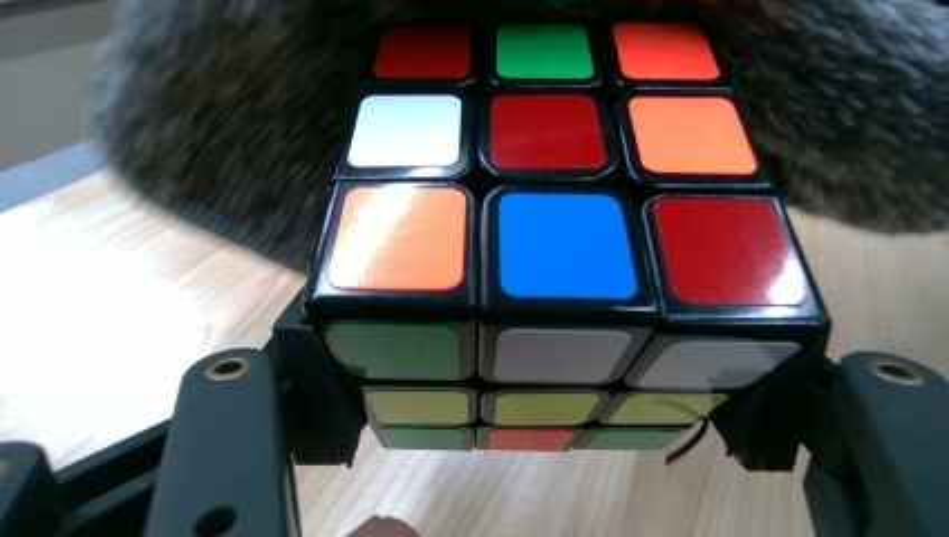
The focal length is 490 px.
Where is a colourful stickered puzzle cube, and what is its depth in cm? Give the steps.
Pixel: (562, 285)
Endpoints: (321, 237), (793, 237)
Span in pixels = 793 − 321 = 472 px
True span ≈ 6.6 cm
Distance from the camera = focal length × true span ÷ span in pixels = 490 × 6.6 ÷ 472 = 6.9 cm
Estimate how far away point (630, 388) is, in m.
0.08
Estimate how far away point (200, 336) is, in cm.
24.1
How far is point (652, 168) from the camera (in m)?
0.07
